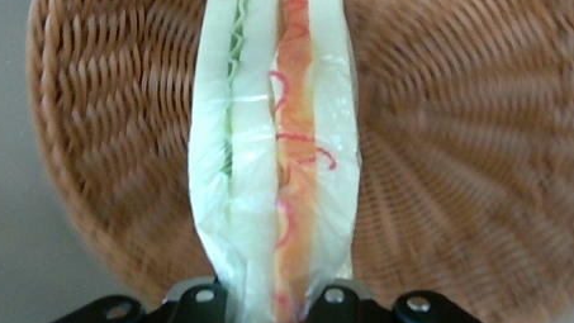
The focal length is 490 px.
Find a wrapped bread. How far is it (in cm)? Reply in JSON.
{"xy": [269, 304], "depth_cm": 11.7}
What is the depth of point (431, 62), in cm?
24.9
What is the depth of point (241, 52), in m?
0.145
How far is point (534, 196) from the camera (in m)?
0.260
